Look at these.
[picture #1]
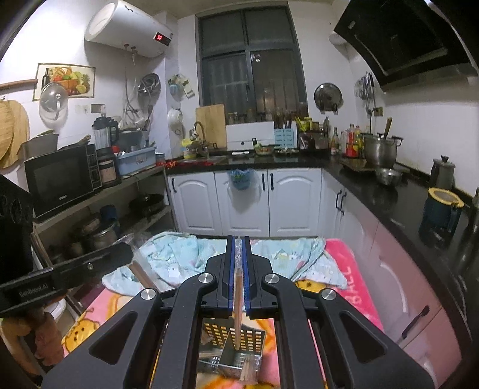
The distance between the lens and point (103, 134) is eighty-eight centimetres.
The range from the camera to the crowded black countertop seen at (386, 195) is fifty-three centimetres.
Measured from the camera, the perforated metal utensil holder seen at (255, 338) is twenty-four centimetres away.
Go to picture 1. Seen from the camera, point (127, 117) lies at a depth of one hundred thirty-five centimetres.
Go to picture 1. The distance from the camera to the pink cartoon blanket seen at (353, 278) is forty-two centimetres.
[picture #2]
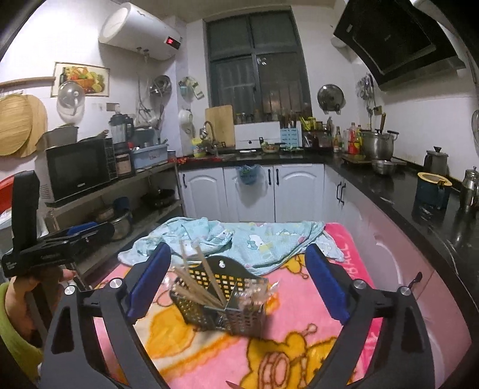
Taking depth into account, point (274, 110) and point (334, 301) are two hundred six centimetres apart.
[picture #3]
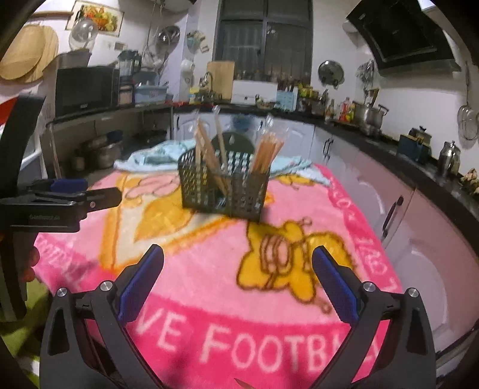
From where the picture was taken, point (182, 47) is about one hundred forty centimetres away.
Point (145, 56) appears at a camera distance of one hundred twenty-four centimetres.
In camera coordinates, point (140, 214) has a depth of thirty-six centimetres.
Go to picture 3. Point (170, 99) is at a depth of one hundred fifty centimetres.
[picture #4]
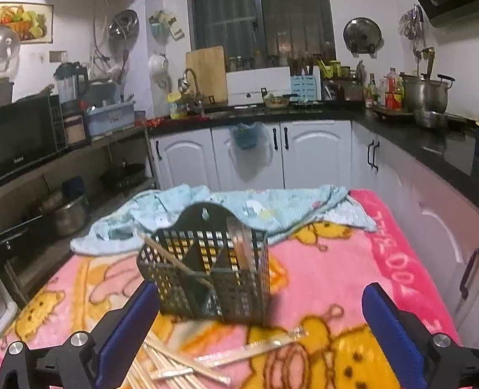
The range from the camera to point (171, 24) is one hundred seventy-eight centimetres.
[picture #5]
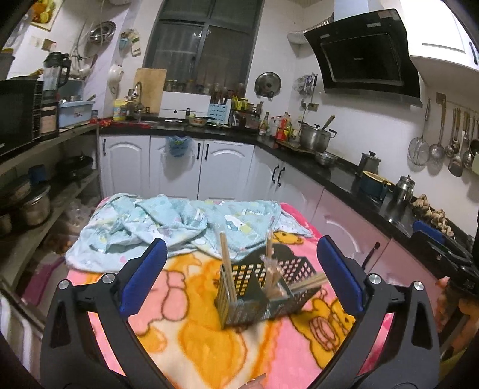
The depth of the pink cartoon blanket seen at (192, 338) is twenty-four centimetres.
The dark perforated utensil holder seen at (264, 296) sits twenty-five centimetres from the camera.
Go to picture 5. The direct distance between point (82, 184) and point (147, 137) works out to fifty-nine centimetres.
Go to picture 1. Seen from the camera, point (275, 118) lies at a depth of one hundred seventy-one centimetres.
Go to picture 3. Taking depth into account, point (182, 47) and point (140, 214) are one hundred ninety-five centimetres apart.
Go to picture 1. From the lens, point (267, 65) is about one hundred sixty-one centimetres away.
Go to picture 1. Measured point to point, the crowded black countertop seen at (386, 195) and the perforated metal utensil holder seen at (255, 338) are sixty-five centimetres apart.
